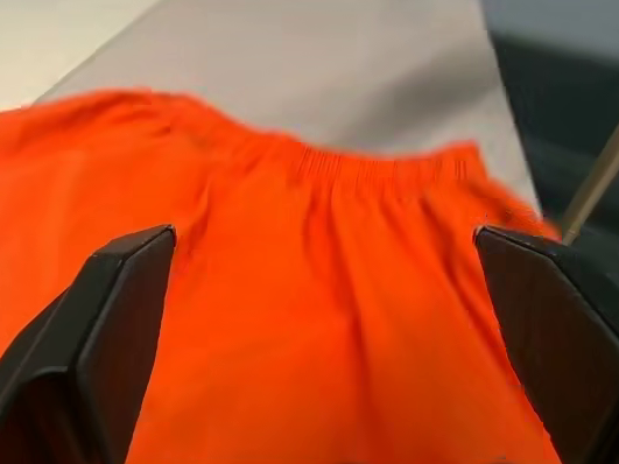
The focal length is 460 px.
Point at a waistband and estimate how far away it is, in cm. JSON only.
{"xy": [454, 163], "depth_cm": 26.7}
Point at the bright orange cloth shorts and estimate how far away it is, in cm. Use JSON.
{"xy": [330, 336], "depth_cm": 19.6}
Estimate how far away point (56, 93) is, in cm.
38.2
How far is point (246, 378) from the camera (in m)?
0.18
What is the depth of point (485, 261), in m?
0.10
